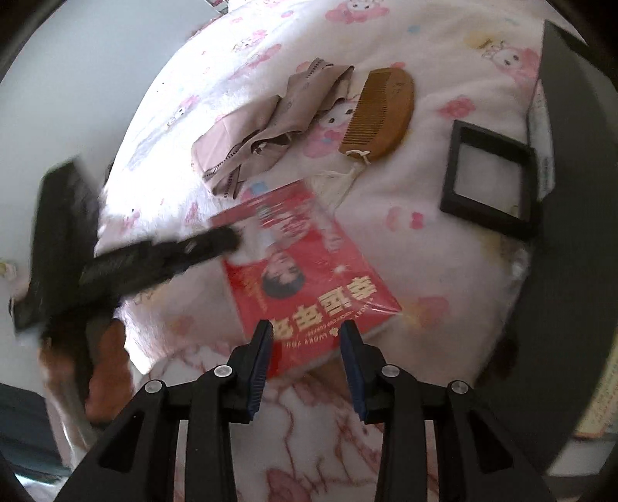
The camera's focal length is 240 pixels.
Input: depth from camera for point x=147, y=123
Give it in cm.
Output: About 36.2 centimetres.
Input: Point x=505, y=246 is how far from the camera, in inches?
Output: About 4.2 inches.
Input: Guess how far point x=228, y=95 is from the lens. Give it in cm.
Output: About 24.0 centimetres.
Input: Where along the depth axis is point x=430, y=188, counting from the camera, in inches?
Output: About 5.4 inches.
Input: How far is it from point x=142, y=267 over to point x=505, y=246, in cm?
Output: About 20.9 centimetres.
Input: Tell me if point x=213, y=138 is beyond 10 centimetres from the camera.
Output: Yep.
